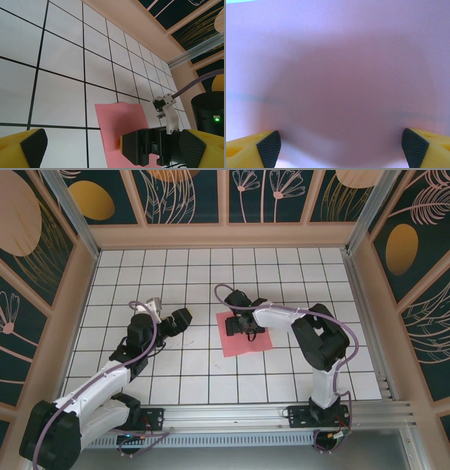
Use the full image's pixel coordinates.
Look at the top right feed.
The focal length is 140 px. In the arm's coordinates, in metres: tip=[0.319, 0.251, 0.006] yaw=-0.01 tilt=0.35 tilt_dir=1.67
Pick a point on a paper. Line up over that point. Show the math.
Paper: pixel (338, 70)
Spot straight below the gripper: (340, 136)
Error right in the picture: about -0.001 m
Error up in the picture: about 0.044 m
Picture right, in the arm's axes = (cos(yaw), sin(yaw)) = (cos(-0.01), sin(-0.01)) = (1.000, -0.010)
Picture up, in the arm's axes = (-sin(yaw), cos(yaw)) = (0.010, 1.000)
Move = error right * picture right + error up * picture up = -0.001 * (1.000, -0.010) + 0.044 * (0.010, 1.000) = (-0.001, 0.044) m
Target = tip + move = (0.319, 0.251) + (-0.001, 0.044) = (0.318, 0.295) m
Length of the move = sqrt((-0.001)^2 + 0.044^2) = 0.044 m
Already lined up (within 0.02 m)? 0.044 >= 0.02, so no
